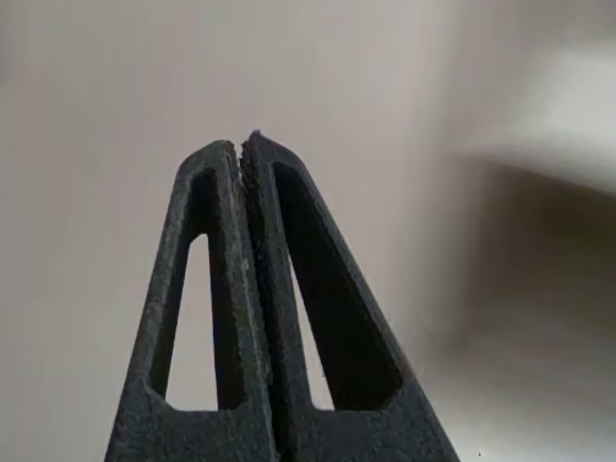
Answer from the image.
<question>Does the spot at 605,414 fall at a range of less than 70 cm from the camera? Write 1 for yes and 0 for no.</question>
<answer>0</answer>
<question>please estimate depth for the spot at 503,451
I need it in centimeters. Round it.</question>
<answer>114 cm.</answer>
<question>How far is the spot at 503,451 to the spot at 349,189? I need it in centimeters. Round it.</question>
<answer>58 cm.</answer>
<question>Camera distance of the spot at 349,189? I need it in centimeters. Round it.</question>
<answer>72 cm.</answer>
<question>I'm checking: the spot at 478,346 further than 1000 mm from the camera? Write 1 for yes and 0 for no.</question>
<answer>1</answer>
